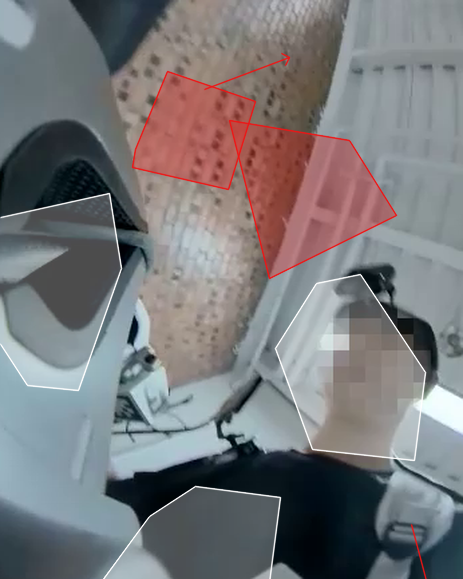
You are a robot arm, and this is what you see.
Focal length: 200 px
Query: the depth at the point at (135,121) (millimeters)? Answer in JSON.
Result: {"result_mm": 587}
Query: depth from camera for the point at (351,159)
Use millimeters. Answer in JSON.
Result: {"result_mm": 1379}
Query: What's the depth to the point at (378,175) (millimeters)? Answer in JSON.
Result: {"result_mm": 1049}
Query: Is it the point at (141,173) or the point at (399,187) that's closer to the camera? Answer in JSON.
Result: {"result": "point at (141,173)"}
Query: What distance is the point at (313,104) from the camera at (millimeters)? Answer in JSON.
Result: {"result_mm": 1012}
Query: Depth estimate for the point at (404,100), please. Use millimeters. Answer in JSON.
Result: {"result_mm": 891}
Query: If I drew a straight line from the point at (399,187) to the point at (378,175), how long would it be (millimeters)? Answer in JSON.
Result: {"result_mm": 325}
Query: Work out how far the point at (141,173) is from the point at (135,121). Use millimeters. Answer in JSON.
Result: {"result_mm": 222}
